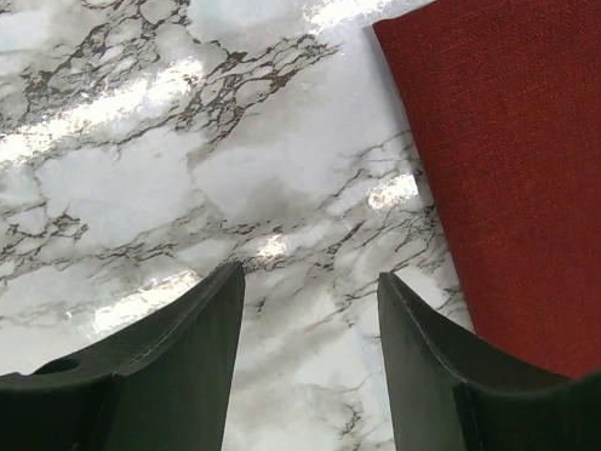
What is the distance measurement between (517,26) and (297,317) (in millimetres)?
154

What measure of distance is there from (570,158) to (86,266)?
0.692 ft

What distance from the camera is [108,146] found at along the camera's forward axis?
7.34 inches

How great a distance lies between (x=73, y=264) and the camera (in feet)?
0.656

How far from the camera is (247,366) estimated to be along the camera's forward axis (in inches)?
8.85

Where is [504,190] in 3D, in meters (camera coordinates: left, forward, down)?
(-0.089, 0.202, -0.015)

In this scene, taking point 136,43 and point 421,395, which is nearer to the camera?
point 421,395

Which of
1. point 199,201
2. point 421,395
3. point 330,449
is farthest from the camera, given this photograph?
point 330,449

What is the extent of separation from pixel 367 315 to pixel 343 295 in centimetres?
1.7

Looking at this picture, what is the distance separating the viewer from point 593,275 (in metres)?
0.218

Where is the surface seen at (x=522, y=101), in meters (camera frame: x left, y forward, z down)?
(-0.092, 0.190, -0.051)

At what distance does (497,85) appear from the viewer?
18.7 centimetres

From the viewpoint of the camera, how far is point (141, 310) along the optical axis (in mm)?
210

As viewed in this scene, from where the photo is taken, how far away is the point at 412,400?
0.085m

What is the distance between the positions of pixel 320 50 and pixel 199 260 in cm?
9.9

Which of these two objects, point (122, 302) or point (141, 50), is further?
point (122, 302)

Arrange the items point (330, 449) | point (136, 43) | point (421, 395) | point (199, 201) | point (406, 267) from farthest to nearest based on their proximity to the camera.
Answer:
point (330, 449), point (406, 267), point (199, 201), point (136, 43), point (421, 395)

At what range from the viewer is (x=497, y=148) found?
0.643 ft

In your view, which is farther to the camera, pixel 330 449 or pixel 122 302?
pixel 330 449

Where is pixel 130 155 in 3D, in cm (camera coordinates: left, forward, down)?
(6.6, 18.8, -2.7)

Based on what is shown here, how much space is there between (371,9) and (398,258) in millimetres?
106

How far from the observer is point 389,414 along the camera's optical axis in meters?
0.244

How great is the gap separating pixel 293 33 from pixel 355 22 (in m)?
0.024
